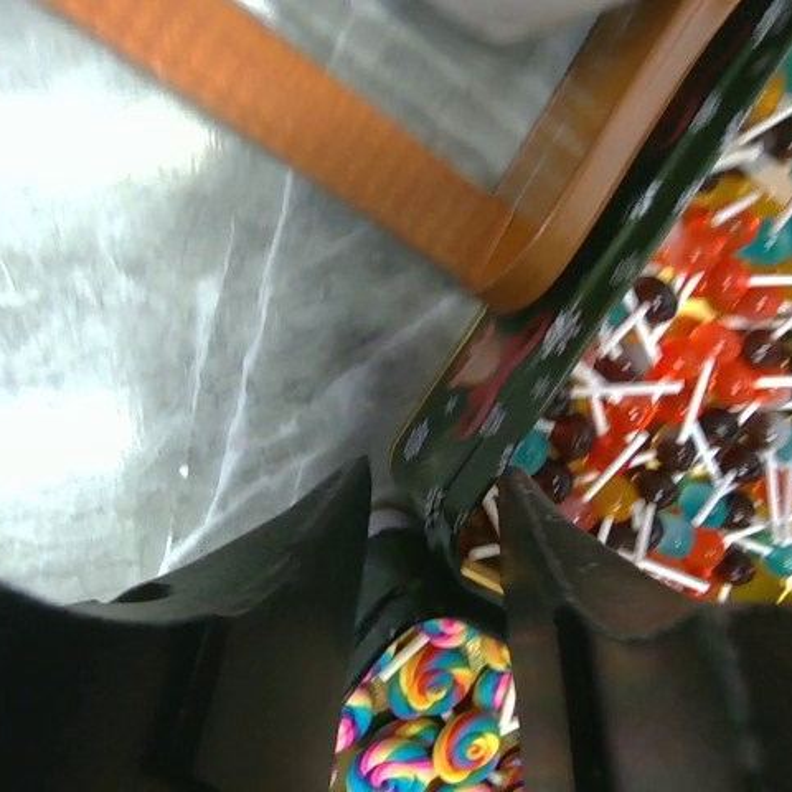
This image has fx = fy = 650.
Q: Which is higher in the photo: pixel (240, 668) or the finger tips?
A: the finger tips
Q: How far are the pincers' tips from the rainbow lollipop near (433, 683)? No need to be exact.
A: 0.09 m
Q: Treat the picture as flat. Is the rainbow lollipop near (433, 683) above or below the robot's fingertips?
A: below
